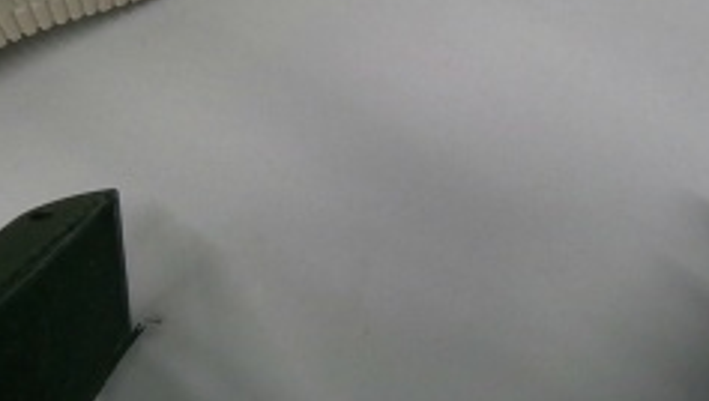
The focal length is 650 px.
is point column 581, row 315 closer than 65 mm to the camera

No.

is point column 237, row 148 closer than 81 mm to the camera

No.

is point column 240, row 333 closer than 80 mm to the camera

No.

is point column 486, row 184 closer than 200 mm to the camera

Yes.

is point column 569, row 207 closer than 72 mm to the camera

No.

is point column 644, row 121 closer than 50 mm to the camera

No.

Let me check the distance from point column 644, row 121 to point column 569, row 207. (in millimeters) Reply in plain English.

Point column 569, row 207 lies at a distance from point column 644, row 121 of about 22 mm.

distance from point column 237, row 148 to point column 674, row 222? (in millimeters) Reply in plain English.

The real-world distance between point column 237, row 148 and point column 674, row 222 is approximately 78 mm.

